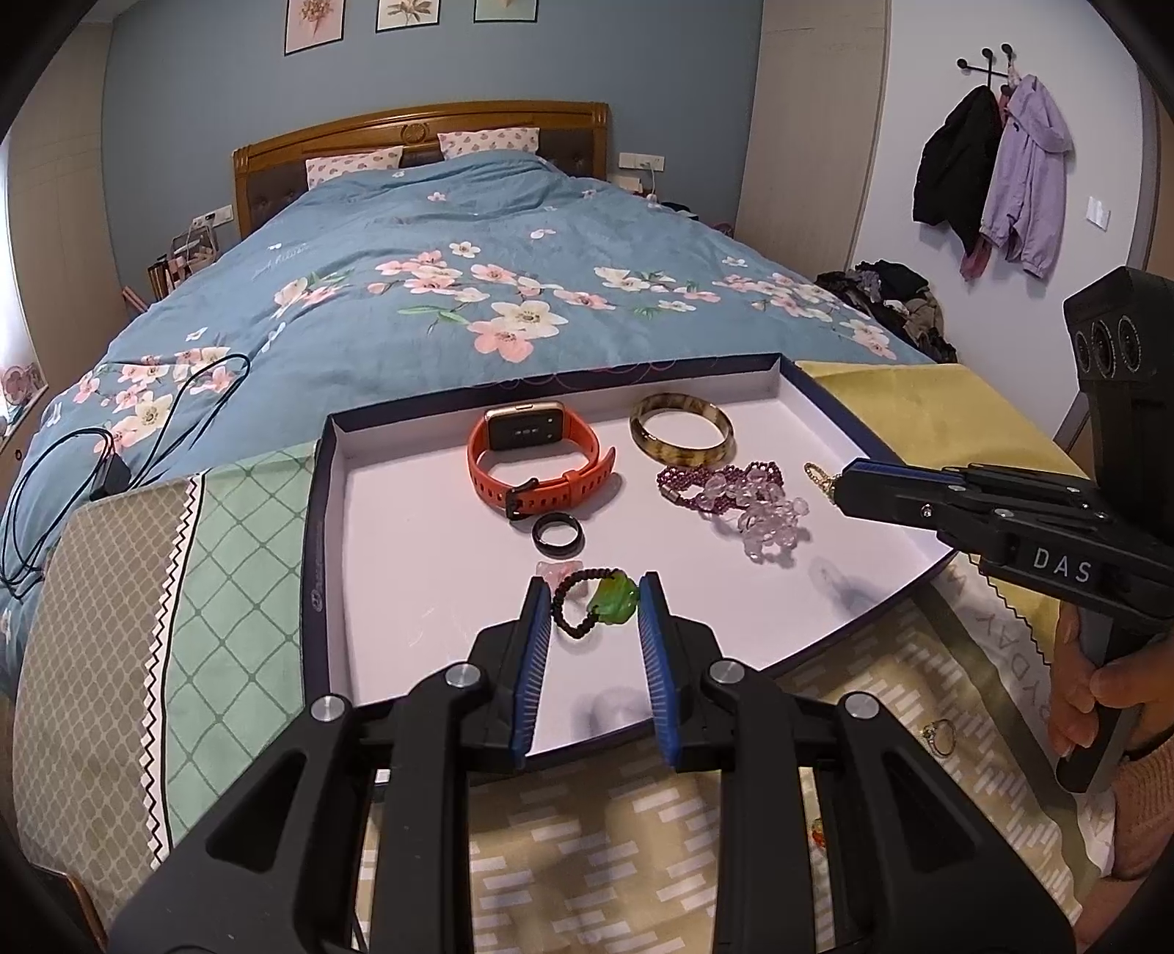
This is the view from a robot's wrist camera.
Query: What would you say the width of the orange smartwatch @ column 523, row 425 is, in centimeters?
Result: 7 centimeters
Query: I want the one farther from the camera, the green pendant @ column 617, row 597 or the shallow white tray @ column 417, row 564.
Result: the shallow white tray
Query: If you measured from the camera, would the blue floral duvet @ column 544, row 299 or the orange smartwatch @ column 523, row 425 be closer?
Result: the orange smartwatch
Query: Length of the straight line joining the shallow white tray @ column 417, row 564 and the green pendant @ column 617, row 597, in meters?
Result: 0.11 meters
